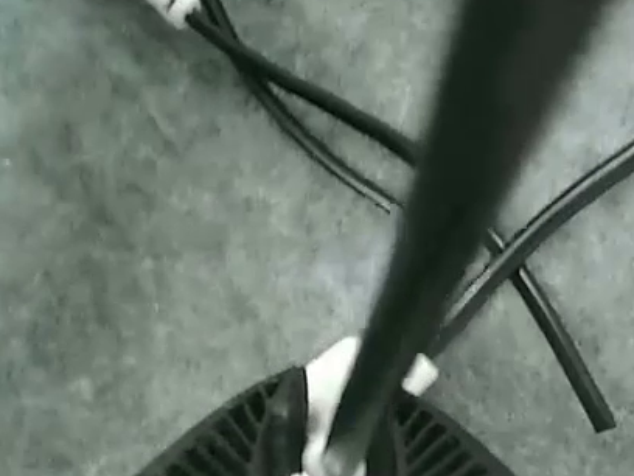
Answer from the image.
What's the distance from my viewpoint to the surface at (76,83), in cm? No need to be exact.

around 16 cm

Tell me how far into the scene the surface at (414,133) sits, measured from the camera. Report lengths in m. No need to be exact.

around 0.16 m

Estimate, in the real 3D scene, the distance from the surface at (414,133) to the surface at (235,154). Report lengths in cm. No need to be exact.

around 4 cm

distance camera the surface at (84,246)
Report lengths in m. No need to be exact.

around 0.16 m

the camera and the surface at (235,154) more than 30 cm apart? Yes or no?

no

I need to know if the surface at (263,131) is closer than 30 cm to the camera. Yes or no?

yes

